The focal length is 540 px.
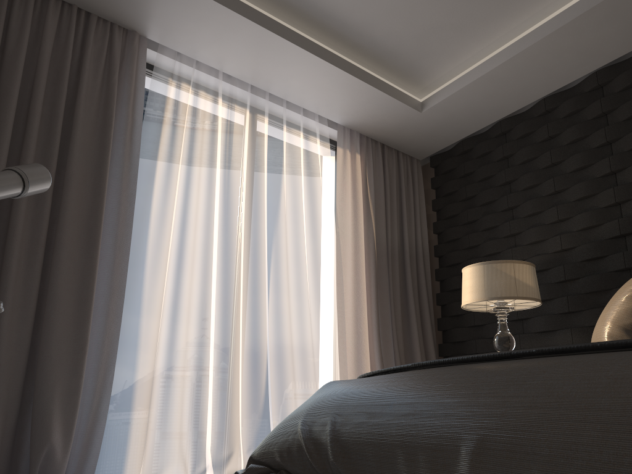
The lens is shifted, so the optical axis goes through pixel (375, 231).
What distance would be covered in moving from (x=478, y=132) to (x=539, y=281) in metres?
1.40

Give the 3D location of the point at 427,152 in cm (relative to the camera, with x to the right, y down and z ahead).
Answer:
(44, -68, 464)

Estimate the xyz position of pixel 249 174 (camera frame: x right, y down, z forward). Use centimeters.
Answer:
(-82, -37, 353)

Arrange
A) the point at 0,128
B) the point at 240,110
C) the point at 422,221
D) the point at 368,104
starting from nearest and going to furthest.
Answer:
the point at 0,128 < the point at 240,110 < the point at 368,104 < the point at 422,221

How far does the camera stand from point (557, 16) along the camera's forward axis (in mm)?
3106

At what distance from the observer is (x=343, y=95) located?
12.3 ft

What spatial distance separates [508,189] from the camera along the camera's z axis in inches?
157

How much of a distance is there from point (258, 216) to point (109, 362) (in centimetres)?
124

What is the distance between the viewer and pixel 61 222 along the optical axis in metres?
2.50

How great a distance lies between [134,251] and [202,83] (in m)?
1.15

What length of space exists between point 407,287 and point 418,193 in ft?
2.86

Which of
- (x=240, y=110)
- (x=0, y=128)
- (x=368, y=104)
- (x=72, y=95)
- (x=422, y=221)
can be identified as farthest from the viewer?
(x=422, y=221)

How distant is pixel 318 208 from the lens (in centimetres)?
382

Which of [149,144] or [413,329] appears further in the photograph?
[413,329]

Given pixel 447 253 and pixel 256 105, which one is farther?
pixel 447 253

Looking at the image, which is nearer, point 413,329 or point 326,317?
point 326,317

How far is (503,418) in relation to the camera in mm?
980

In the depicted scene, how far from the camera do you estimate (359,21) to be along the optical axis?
10.8 ft

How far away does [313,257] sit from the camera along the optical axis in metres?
3.75

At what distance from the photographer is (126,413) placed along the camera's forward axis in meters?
2.64

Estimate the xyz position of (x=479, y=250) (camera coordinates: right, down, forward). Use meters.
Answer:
(0.78, 0.14, 4.10)

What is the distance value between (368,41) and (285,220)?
127cm

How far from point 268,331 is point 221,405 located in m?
0.50
